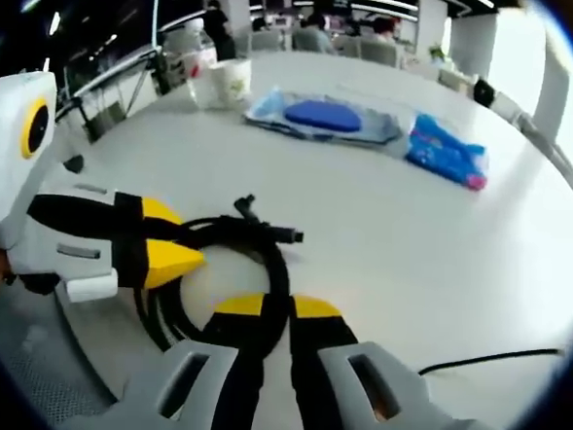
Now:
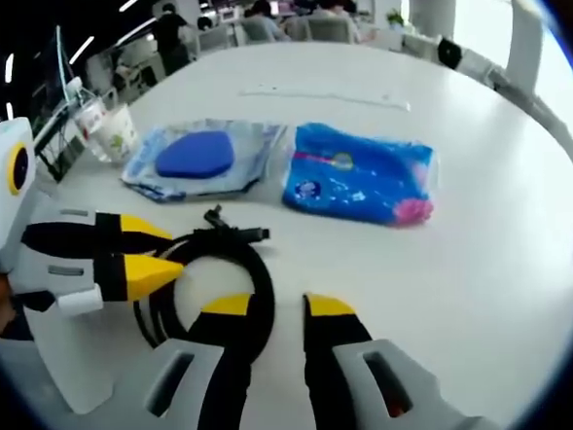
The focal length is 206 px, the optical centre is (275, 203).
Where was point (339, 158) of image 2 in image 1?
[434, 140]
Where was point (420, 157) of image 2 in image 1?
[478, 151]
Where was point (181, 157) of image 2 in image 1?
[314, 113]
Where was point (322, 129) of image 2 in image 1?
[428, 120]
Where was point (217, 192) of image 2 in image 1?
[360, 139]
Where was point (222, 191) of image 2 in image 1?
[364, 139]
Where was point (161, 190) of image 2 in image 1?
[299, 130]
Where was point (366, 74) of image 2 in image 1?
[426, 98]
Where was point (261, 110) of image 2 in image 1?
[361, 102]
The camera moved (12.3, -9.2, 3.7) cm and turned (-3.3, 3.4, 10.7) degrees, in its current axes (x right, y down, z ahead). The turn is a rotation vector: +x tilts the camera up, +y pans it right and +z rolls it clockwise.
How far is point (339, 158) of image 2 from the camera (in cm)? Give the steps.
Same point in image 1: (434, 140)
Lens distortion: too large to triangulate
Depth ≈ 17.4 cm
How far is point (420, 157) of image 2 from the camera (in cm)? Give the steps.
Same point in image 1: (478, 151)
Lens distortion: too large to triangulate
Depth ≈ 14.5 cm
